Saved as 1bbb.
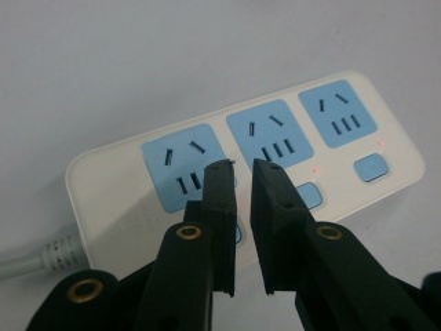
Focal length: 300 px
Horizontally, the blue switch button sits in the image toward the right.
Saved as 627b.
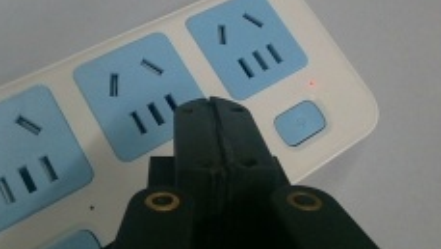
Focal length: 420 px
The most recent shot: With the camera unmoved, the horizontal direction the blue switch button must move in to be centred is left.
